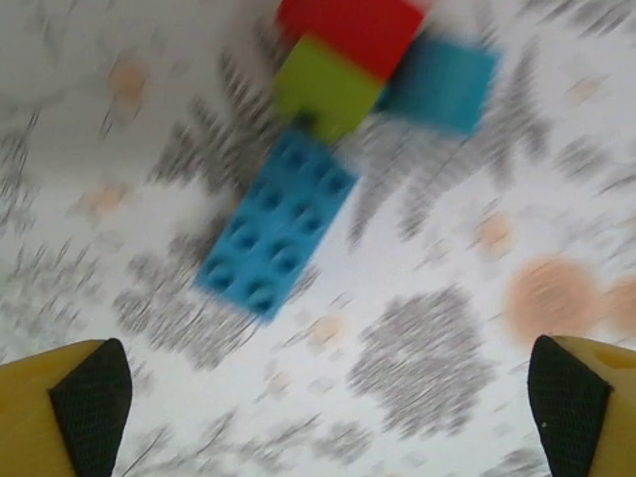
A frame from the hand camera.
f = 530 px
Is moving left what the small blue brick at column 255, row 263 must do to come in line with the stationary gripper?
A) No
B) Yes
A) No
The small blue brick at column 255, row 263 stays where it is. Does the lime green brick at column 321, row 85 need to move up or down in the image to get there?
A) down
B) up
A) down
